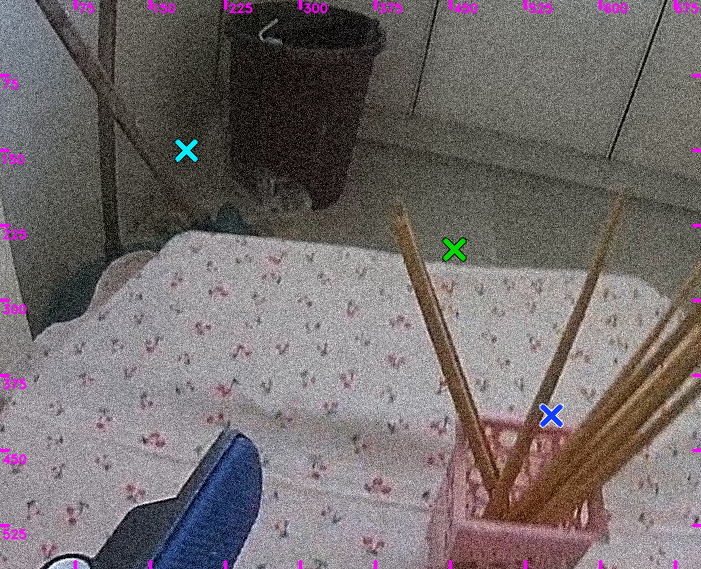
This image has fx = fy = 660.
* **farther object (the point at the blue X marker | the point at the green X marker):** The point at the green X marker
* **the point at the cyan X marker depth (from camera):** 1133mm
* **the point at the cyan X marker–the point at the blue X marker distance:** 865mm
